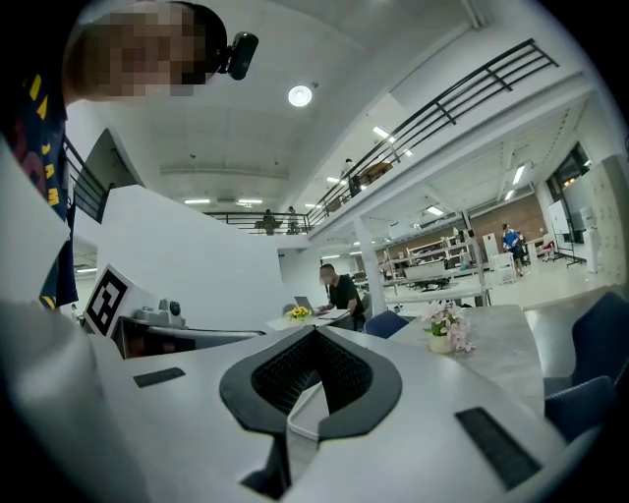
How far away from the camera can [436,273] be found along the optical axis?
1728 millimetres

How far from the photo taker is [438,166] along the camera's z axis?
4.419ft

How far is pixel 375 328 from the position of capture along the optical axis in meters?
0.781

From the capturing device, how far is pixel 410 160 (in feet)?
5.154

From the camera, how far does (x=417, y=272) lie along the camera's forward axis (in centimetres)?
196.4

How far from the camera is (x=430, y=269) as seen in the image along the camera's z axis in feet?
5.904
